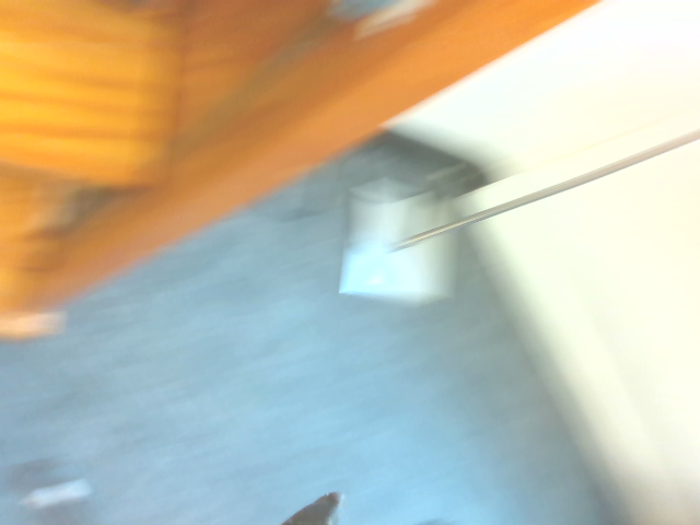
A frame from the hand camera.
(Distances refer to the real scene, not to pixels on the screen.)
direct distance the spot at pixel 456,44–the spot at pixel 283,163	176mm
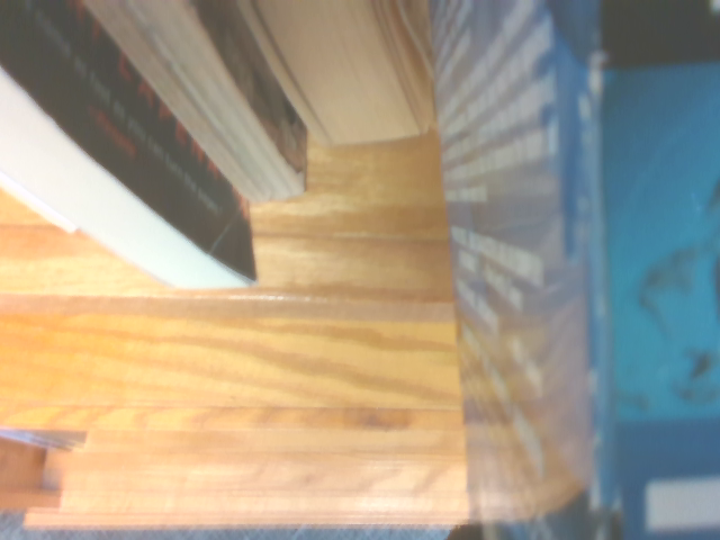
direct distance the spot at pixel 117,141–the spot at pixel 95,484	792mm
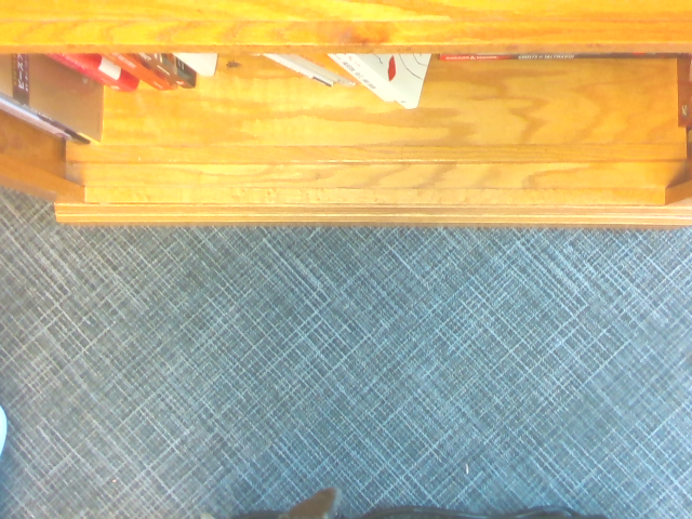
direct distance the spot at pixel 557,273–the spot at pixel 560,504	306mm
